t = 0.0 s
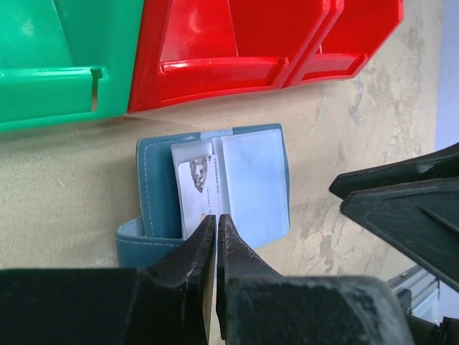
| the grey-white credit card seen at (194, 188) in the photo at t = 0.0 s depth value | 18.1 cm |
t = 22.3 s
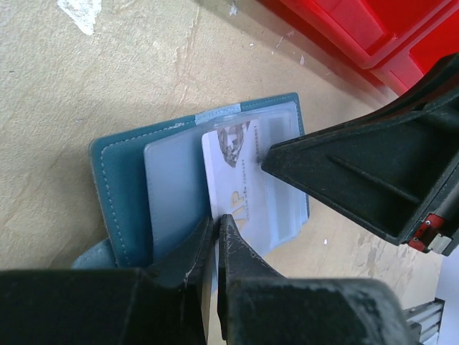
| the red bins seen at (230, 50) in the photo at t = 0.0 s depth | 21.4 cm |
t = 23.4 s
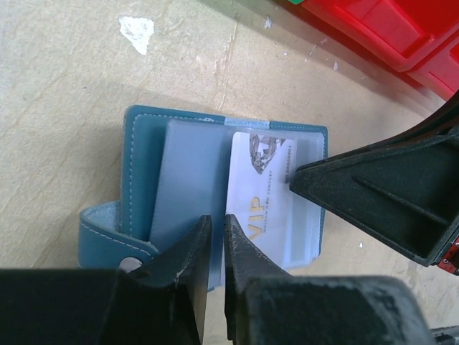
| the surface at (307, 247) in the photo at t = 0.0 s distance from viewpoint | 29.9 cm |
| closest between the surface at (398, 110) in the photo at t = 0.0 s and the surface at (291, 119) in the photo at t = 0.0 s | The surface at (291, 119) in the photo at t = 0.0 s |
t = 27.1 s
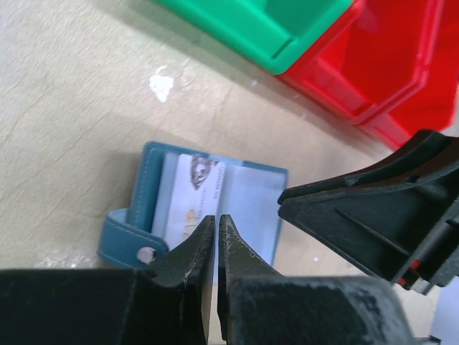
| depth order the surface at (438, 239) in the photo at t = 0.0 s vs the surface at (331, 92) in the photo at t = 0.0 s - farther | The surface at (331, 92) in the photo at t = 0.0 s |
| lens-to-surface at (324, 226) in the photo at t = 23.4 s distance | 23.2 cm |
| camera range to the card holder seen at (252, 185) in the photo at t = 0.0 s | 22.2 cm |
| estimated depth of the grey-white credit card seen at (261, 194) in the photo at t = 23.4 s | 16.9 cm |
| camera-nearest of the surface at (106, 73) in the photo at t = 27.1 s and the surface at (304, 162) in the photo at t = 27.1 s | The surface at (106, 73) in the photo at t = 27.1 s |
